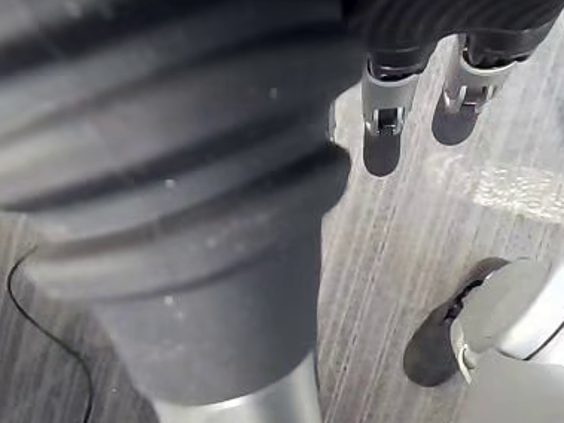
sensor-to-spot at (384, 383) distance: 59.1 cm.
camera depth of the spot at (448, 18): 9.5 cm.
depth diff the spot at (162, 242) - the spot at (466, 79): -10.3 cm.
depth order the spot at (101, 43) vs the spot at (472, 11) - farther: The spot at (472, 11).
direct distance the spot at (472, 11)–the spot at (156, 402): 9.1 cm.
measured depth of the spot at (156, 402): 6.0 cm.
